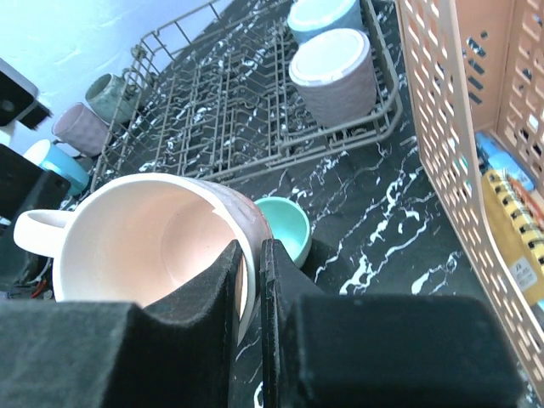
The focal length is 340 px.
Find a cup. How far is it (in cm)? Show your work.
Location: (78, 127)
Edge pixels: (62, 114), (102, 145)
Size in pixels = √((102 − 62)² + (145 − 114)²) = 51 px
Physical size ≈ 10.9 cm
Depth = focal length × physical size ÷ size in pixels = 340 × 10.9 ÷ 51 = 72.7 cm
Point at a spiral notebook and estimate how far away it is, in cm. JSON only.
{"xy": [518, 235], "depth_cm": 24.6}
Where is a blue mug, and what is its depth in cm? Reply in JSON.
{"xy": [42, 153], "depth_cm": 63.2}
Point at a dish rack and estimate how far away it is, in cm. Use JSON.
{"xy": [222, 116], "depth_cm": 60.1}
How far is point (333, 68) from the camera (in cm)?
38.8
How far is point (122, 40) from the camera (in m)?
0.761
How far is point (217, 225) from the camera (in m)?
0.186
